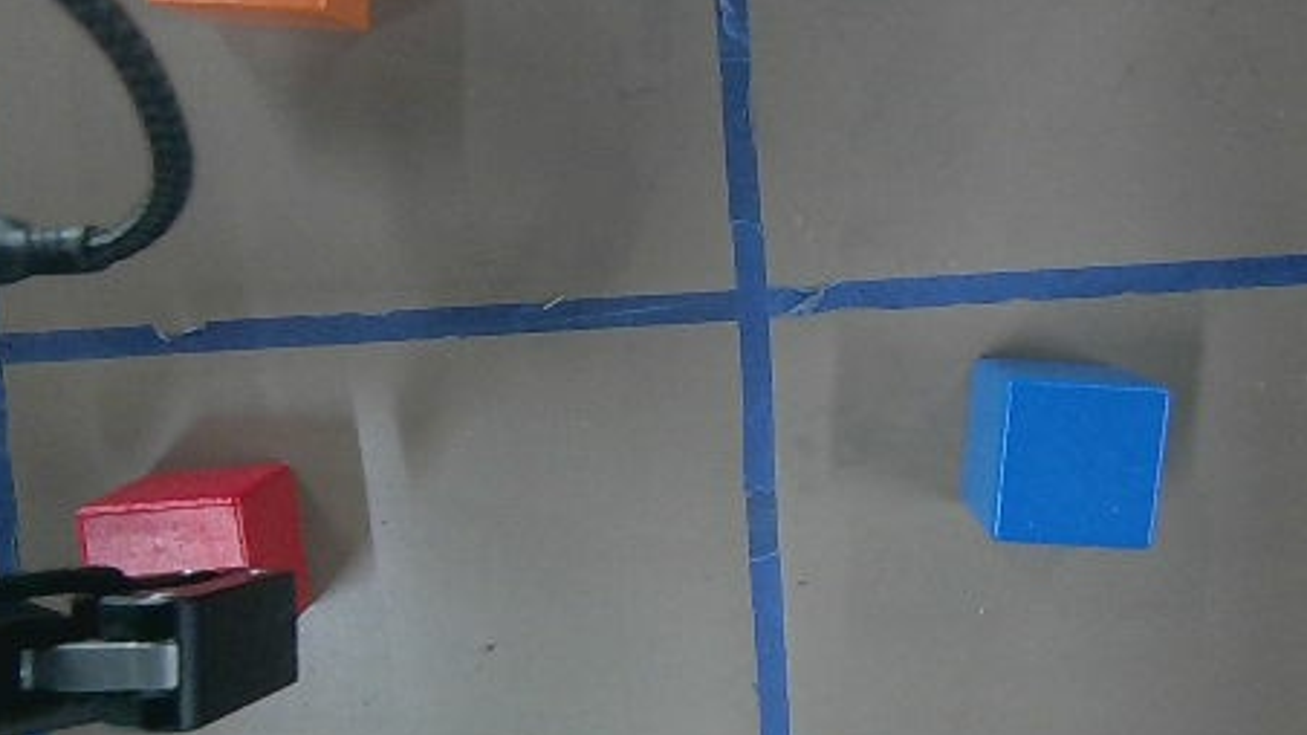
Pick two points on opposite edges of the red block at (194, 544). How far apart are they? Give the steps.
Physical span ≈ 6.2 cm
Opposite edges: (86, 555), (299, 535)
Span in the image = sqrt((299 - 86)^2 + (555 - 535)^2) = 214 px
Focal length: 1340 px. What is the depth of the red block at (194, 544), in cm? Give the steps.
Distance from the camera = focal length * physical span / span in the image = 1340 * 6.2 / 214 = 38.8 cm
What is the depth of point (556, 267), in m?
0.43
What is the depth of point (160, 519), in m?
0.38
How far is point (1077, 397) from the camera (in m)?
0.39
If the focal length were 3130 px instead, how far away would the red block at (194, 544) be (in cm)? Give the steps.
Distance from the camera = focal length * physical span / span in the image = 3130 * 6.2 / 214 = 90.7 cm
